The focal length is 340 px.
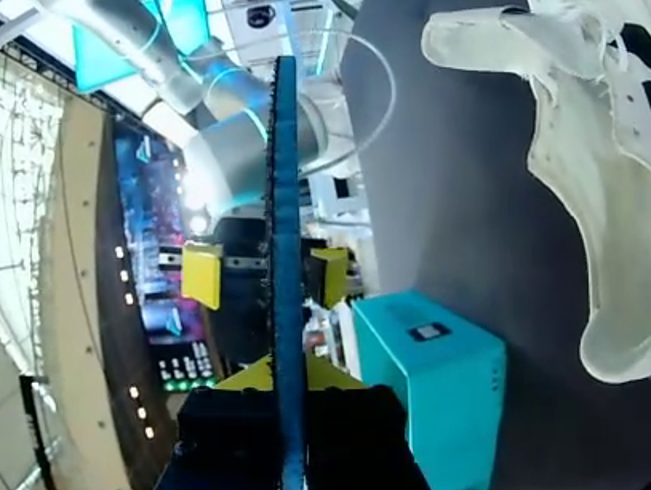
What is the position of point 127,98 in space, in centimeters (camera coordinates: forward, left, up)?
(436.1, 314.1, 232.3)

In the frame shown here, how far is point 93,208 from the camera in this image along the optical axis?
4.83 metres

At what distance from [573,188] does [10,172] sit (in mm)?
6087

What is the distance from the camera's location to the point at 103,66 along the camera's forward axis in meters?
1.05

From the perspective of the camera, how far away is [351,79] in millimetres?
851

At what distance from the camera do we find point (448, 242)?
51.3 cm

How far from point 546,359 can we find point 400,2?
550 millimetres

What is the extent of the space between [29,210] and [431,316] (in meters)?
6.07

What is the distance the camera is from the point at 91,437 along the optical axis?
4260 mm

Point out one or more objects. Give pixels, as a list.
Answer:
- insole (287, 234)

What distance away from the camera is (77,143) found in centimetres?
472.3

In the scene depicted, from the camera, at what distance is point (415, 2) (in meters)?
0.40

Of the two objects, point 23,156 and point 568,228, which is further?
point 23,156

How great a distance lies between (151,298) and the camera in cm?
613.1

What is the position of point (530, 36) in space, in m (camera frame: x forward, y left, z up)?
(0.077, -0.067, 0.064)

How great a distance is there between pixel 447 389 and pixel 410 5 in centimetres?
54.4

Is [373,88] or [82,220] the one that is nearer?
[373,88]

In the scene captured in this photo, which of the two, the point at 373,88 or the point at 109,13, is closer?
the point at 109,13
